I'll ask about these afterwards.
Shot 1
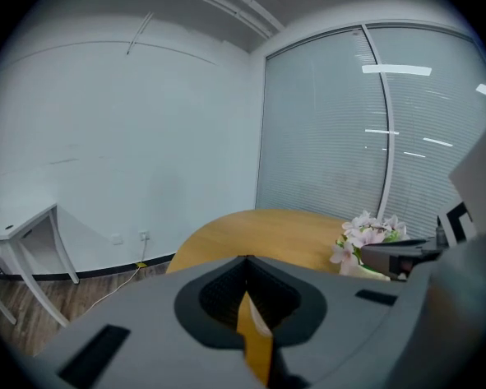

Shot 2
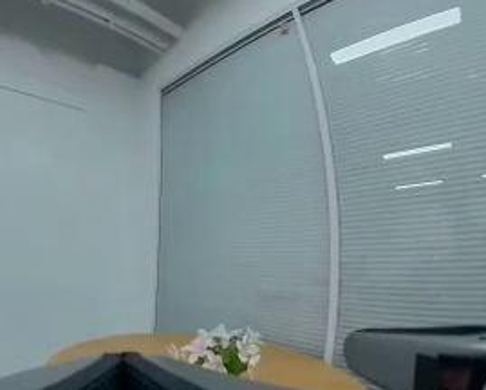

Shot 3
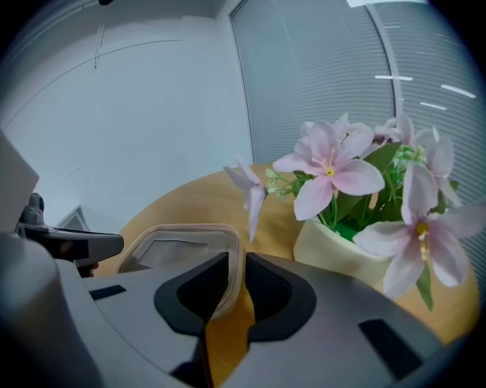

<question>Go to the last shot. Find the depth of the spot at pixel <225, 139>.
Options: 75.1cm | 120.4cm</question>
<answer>120.4cm</answer>
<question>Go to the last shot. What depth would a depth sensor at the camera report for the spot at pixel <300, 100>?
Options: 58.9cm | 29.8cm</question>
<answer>58.9cm</answer>
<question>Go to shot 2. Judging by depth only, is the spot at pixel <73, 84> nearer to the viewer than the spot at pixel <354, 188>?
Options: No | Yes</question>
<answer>No</answer>
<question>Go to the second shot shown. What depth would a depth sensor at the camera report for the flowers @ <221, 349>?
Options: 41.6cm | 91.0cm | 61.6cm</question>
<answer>61.6cm</answer>
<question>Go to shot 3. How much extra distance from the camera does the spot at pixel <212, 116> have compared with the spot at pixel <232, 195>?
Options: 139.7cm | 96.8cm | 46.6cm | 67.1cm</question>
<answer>67.1cm</answer>
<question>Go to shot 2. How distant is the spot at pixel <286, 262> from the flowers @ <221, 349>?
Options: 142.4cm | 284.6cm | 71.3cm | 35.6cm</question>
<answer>71.3cm</answer>
